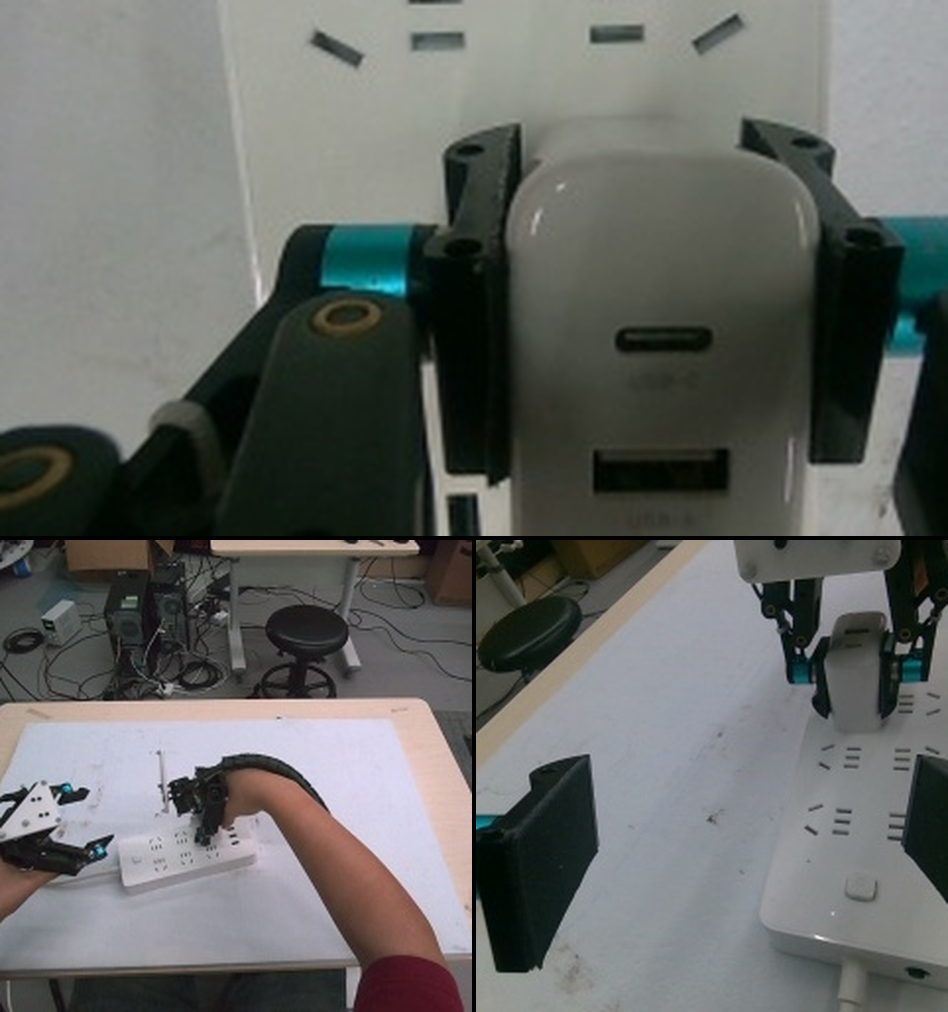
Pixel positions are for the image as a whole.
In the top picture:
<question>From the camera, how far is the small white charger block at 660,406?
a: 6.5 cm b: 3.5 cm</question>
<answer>a</answer>
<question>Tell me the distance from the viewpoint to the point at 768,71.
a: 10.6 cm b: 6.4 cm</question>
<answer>a</answer>
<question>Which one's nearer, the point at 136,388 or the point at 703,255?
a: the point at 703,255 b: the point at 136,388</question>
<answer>a</answer>
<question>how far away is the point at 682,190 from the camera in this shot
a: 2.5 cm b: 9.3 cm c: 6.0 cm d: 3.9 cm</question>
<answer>c</answer>
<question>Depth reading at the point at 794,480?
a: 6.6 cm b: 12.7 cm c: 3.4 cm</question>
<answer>a</answer>
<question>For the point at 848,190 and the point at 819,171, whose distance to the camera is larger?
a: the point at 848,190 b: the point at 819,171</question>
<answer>a</answer>
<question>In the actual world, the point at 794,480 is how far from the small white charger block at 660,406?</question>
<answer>1.4 cm</answer>
